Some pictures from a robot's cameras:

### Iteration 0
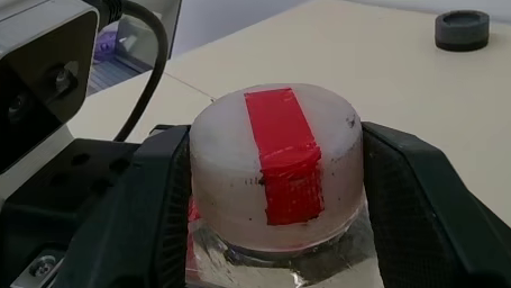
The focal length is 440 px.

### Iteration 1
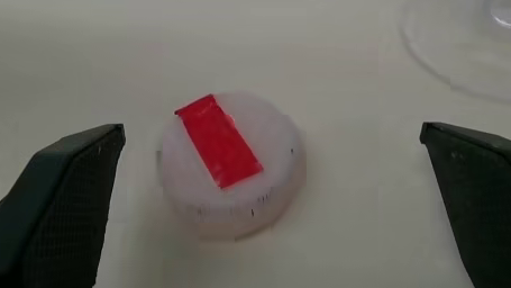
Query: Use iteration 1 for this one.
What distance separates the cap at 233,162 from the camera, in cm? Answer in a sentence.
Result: The camera sees the cap at 233,162 at a depth of 10.8 centimetres.
